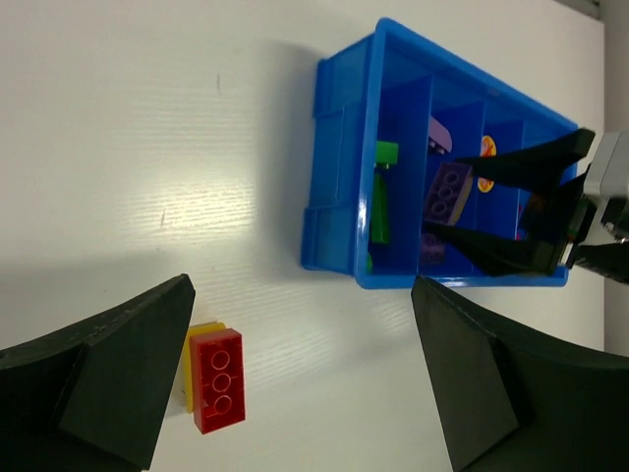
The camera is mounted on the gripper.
Prompt: If someone blew on the red lego at (214,351) from the side facing away from the middle of the photo, which way would it drift in the image, left or right?
Response: Right

Prompt: If this photo were rotated 90 degrees counterclockwise, would the yellow lego at (210,326) end up above or below the green lego at (387,149)?
Response: Below

Prompt: A horizontal scan of the image sees the red lego at (214,351) before the green lego at (387,149). At which edge, right or left, does the scan finish?
Response: Right

